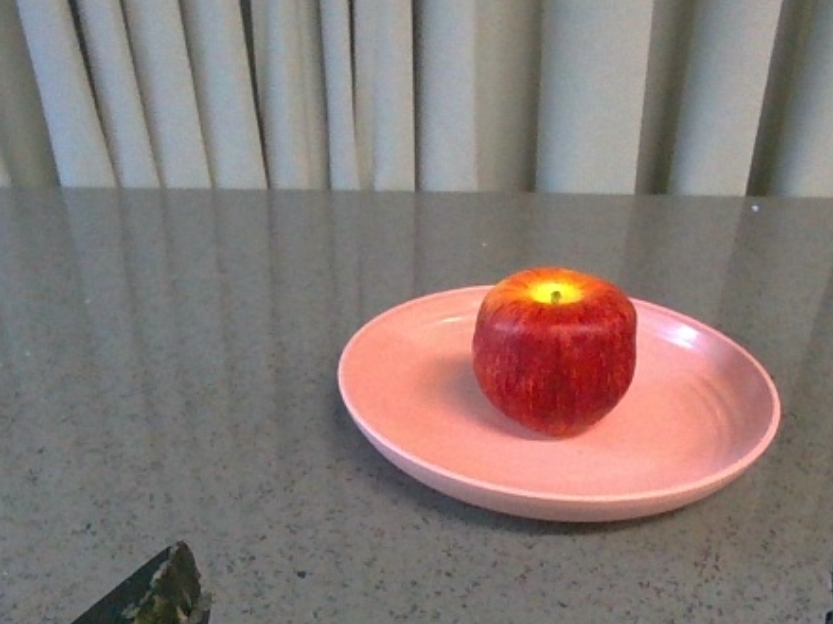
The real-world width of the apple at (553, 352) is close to 70 mm.
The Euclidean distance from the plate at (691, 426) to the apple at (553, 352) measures 86 mm.
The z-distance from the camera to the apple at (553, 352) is 304 mm.
